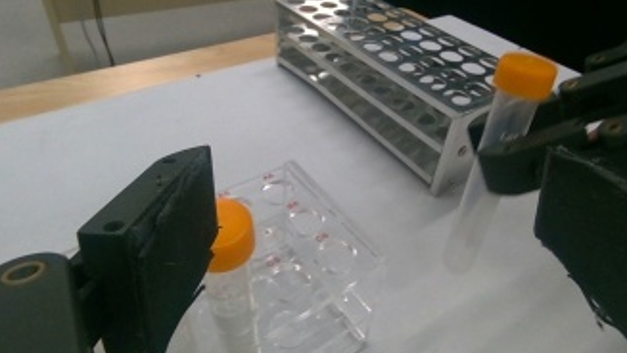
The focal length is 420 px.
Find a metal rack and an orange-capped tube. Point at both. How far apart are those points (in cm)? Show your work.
Metal rack: at (378, 56), depth ≈ 32.7 cm
Orange-capped tube: at (229, 250), depth ≈ 11.7 cm
Offset across the image ≈ 12.6 cm
Depth offset = 32.7 - 11.7 = 21.0 cm
Straight-line distance = √(offset across the image² + depth offset²) = √(12.6² + 21.0²) = 24.5 cm
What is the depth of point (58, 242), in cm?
25.5
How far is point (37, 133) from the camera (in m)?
0.335
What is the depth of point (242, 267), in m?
0.125
